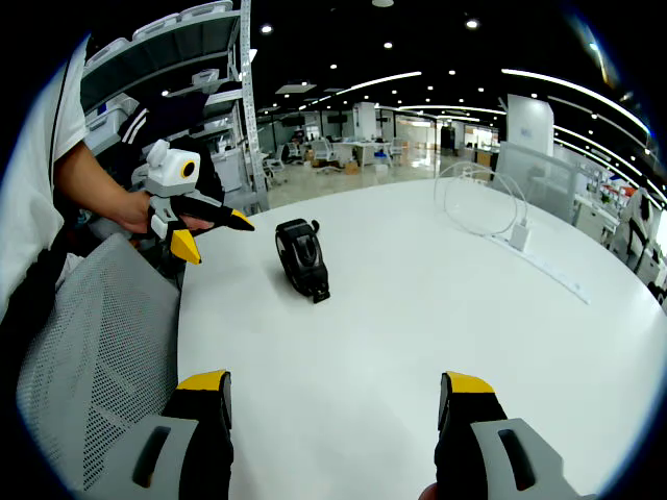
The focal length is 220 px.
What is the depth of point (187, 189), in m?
0.254
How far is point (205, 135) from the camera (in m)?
1.726
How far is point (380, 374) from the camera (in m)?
0.181
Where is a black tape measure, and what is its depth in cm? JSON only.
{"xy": [299, 252], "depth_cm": 26.7}
